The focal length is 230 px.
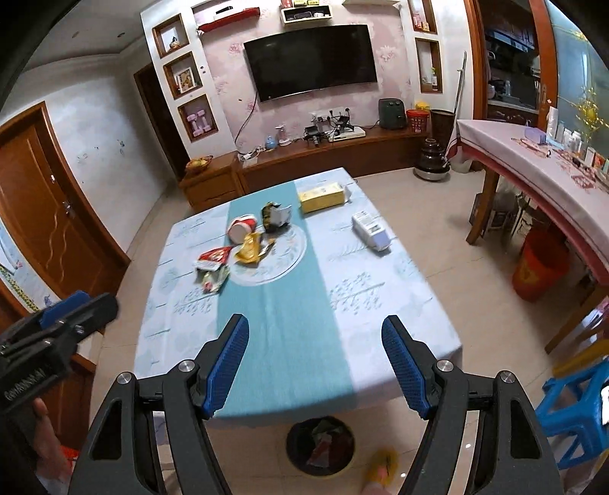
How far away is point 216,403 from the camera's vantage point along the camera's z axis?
65mm

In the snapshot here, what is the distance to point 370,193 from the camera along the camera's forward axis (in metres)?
1.975

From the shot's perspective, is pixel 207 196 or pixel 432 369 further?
pixel 207 196

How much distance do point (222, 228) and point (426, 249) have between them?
1.291 m

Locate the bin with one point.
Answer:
(321,444)

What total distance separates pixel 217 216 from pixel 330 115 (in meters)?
1.952

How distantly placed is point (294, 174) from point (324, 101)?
2.912ft

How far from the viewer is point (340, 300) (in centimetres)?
46.6

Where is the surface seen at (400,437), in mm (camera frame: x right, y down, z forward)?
(377, 778, 723)

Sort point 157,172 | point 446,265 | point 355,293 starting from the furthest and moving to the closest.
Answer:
1. point 157,172
2. point 446,265
3. point 355,293

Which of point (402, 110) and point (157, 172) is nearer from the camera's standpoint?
point (402, 110)

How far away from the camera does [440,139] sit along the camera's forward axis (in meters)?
2.038

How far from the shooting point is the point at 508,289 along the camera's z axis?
1106mm

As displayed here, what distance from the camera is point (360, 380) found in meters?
0.350

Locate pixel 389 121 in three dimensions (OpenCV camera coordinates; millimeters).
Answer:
(782, -1372, 2028)

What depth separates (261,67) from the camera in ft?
5.312

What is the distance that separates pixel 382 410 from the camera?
0.826 meters

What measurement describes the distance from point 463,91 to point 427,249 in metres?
1.941
